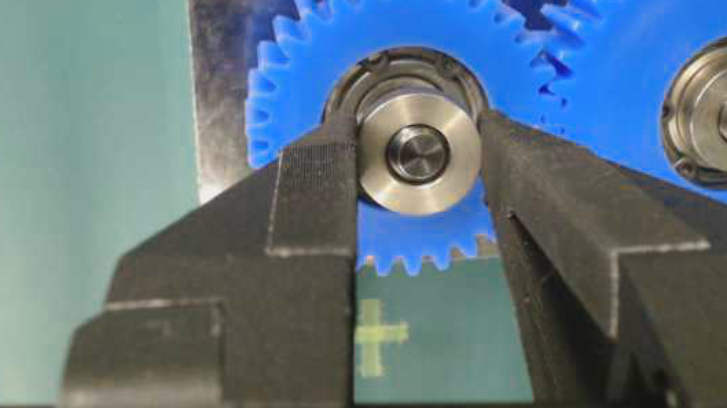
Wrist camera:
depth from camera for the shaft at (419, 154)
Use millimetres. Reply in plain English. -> The shaft at (419, 154) has a depth from the camera of 165 millimetres.
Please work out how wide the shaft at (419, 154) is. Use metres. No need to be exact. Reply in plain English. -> A grasp on the shaft at (419, 154) requires a jaw opening of about 0.01 metres.
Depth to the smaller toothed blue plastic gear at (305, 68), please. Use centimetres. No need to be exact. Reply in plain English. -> Seen from the camera, the smaller toothed blue plastic gear at (305, 68) lies at a depth of 18 centimetres.
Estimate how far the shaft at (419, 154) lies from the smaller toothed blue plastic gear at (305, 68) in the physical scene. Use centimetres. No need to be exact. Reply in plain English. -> The direct distance between the smaller toothed blue plastic gear at (305, 68) and the shaft at (419, 154) works out to 3 centimetres.
